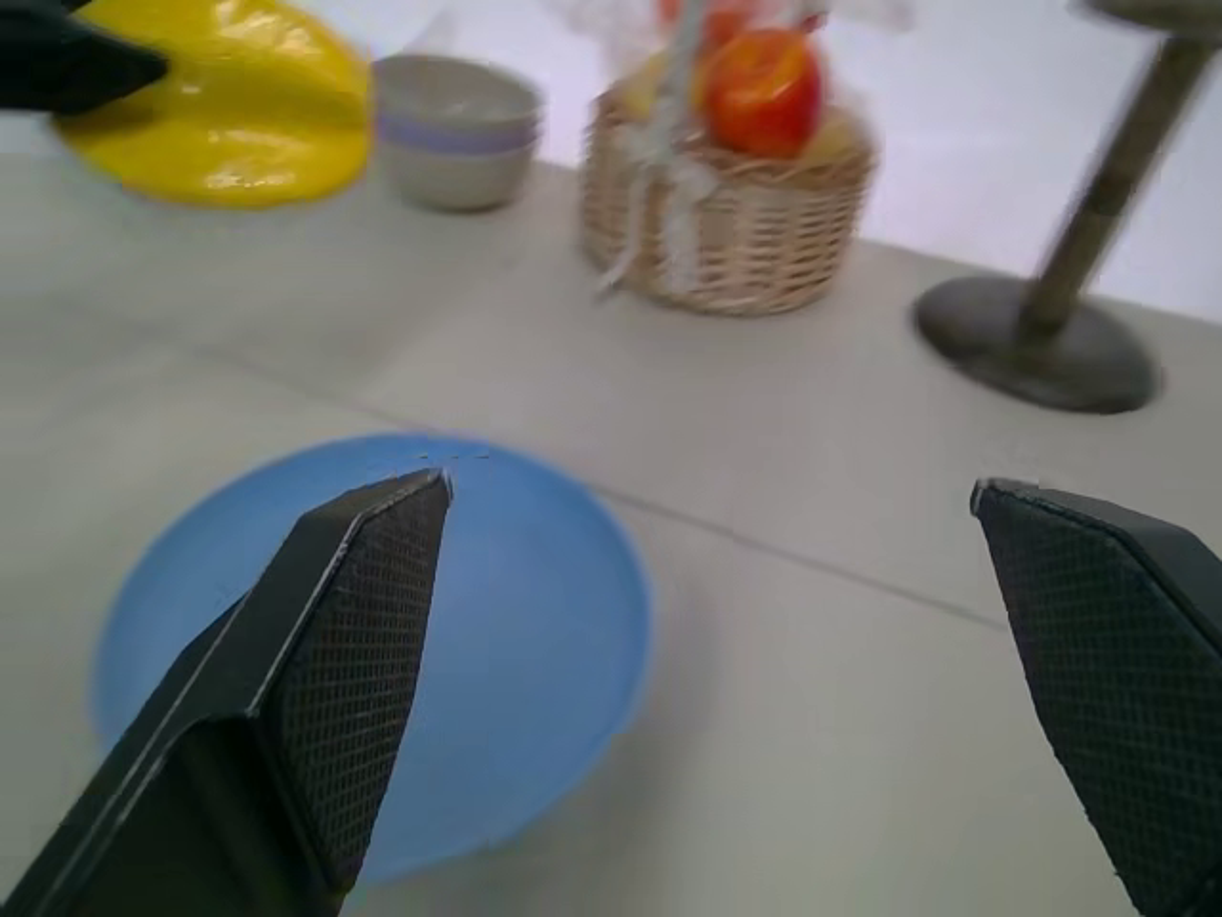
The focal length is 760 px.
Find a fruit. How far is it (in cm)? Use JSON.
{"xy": [766, 81], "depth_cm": 42.5}
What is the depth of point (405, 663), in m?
0.09
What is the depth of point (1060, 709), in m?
0.08
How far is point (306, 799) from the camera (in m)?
0.06
